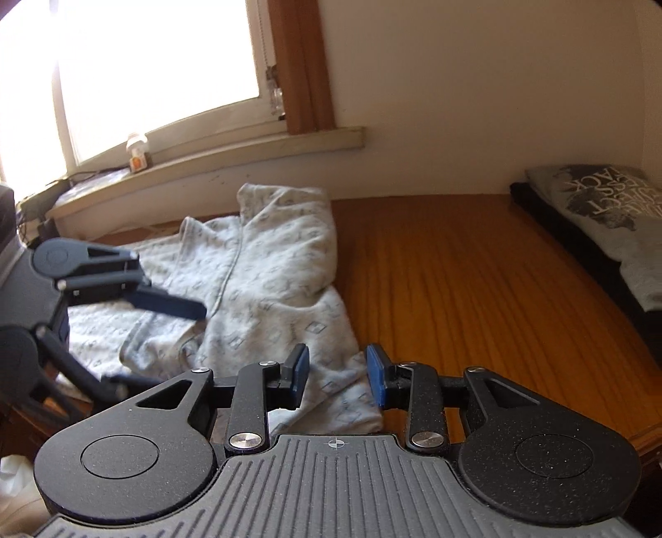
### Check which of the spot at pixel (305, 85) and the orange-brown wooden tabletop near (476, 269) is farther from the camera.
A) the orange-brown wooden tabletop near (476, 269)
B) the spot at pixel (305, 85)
B

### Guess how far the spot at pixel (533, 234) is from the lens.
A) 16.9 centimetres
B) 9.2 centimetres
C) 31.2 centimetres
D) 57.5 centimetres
C

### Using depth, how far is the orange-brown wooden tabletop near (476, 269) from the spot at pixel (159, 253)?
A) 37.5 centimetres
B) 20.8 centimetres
A

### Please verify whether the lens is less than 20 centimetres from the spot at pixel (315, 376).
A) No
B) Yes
B

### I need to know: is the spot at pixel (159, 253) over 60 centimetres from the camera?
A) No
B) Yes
A

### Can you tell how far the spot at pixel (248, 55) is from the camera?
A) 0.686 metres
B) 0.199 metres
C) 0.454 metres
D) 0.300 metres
C

